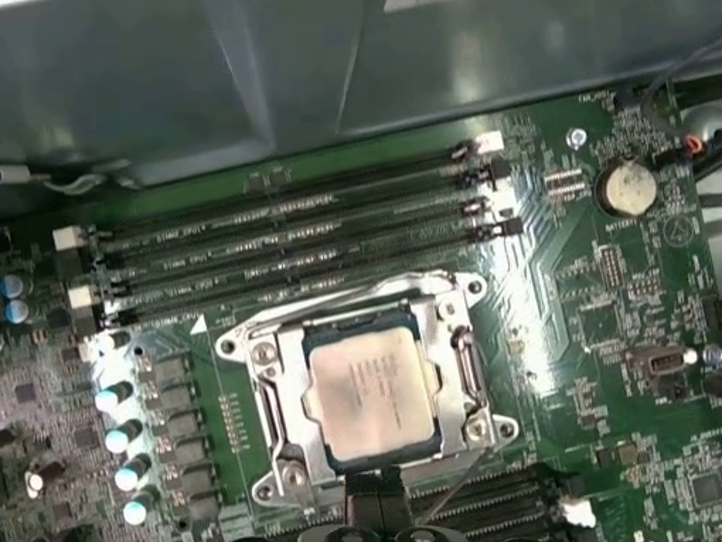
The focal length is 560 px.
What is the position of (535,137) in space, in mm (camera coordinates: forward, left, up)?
(217, -67, 51)

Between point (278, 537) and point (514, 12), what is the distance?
0.608ft

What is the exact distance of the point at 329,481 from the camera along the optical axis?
20.6 cm

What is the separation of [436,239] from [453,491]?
95 millimetres

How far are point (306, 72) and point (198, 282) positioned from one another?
0.320ft

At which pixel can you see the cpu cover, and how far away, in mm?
[272, 401], 201 mm

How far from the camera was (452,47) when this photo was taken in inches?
5.48

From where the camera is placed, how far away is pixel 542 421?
21.6cm

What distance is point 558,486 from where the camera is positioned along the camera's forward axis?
20.3cm

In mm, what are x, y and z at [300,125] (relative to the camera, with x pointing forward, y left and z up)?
(176, 19, 46)

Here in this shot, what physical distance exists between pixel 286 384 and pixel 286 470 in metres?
0.031

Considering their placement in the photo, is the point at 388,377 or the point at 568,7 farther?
the point at 388,377

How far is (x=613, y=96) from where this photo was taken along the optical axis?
8.68 inches

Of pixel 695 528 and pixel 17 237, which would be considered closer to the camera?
pixel 17 237

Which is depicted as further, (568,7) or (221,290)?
(221,290)

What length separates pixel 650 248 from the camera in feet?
0.727

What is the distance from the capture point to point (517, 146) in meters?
0.216

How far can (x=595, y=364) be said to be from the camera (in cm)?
21.9
